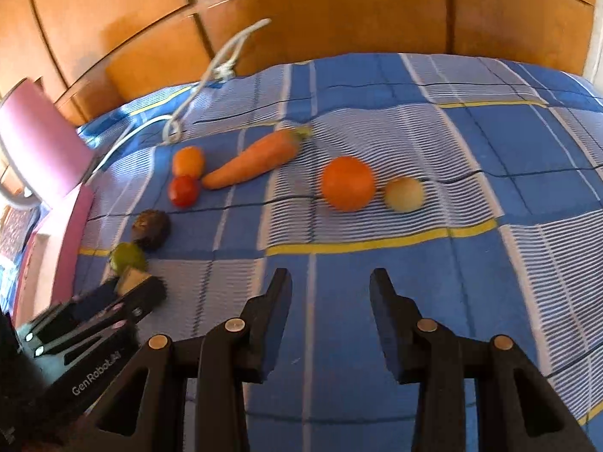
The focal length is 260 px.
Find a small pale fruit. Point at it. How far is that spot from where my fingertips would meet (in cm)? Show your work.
Where the fingertips would meet: at (332, 277), depth ~ 12.9 cm
Small pale fruit: at (404, 194), depth ~ 16.8 cm
Ahead = object depth - fingertip depth = 16.8 - 12.9 = 3.9 cm
Right of the fingertips ~ 4.8 cm
Down from the fingertips ~ -4.3 cm
Straight-line distance = sqrt(ahead**2 + right**2 + down**2) = sqrt(3.9**2 + 4.8**2 + (-4.3)**2) = 7.5 cm
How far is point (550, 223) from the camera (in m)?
0.147
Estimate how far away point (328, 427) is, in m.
0.098
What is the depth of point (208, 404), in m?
0.043
